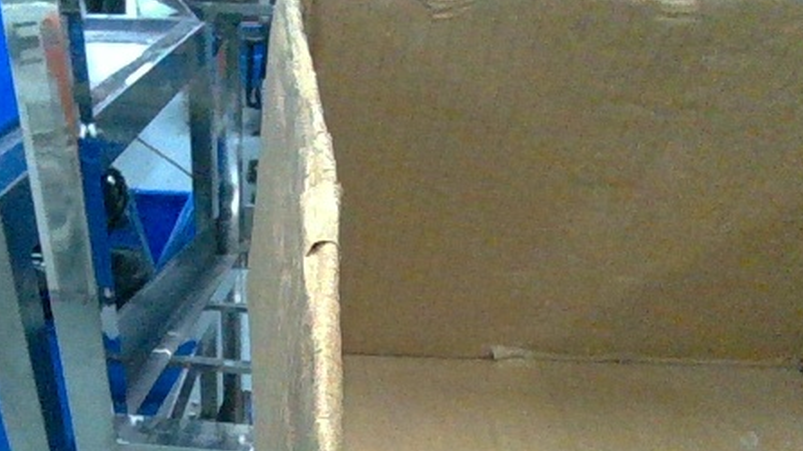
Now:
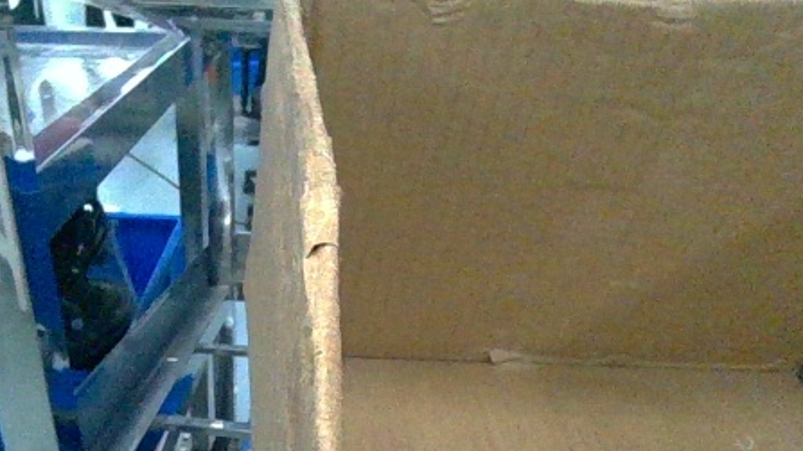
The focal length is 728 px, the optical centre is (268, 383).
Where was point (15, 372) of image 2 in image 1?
[72, 281]
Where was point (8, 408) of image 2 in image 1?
[64, 313]
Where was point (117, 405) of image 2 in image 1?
[142, 341]
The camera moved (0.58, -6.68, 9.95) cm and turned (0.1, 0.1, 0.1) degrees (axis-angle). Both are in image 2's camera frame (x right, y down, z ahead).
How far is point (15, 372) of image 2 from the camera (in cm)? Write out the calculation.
Match in image 1: (72, 281)
Lens distortion: small
With the camera's turn undone = (72, 281) rotated by (-0.1, -0.1, -0.1) degrees = (71, 283)
Shift in y = 283 − 372 = -89 px
Pixels from centre = 283 − 383 = -100 px
Depth = (focal length × move down − pixels from centre × move ahead) ÷ shift = (728 × (-6.68) − (-100) × 9.95) ÷ (-89) = (-4863.04 − (-995)) ÷ (-89) = -3868.04 ÷ (-89) = 43.5 cm
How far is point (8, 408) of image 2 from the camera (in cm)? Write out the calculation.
Match in image 1: (64, 313)
Lens distortion: small
With the camera's turn undone = (64, 313) rotated by (-0.1, -0.1, -0.1) degrees = (63, 315)
Shift in y = 315 − 408 = -93 px
Pixels from centre = 315 − 383 = -68 px
Depth = (focal length × move down − pixels from centre × move ahead) ÷ shift = (728 × (-6.68) − (-68) × 9.95) ÷ (-93) = (-4863.04 − (-676.6)) ÷ (-93) = -4186.44 ÷ (-93) = 45.0 cm
